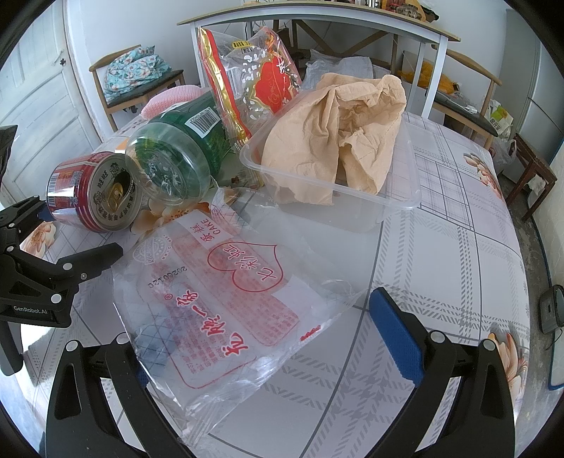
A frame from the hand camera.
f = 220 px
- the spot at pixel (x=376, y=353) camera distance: 95 mm
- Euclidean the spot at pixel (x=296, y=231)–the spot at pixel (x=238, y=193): 55 mm
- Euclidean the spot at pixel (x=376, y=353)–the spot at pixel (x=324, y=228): 87 mm
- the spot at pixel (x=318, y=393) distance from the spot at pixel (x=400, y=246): 109 mm
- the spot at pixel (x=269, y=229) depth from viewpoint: 142 mm
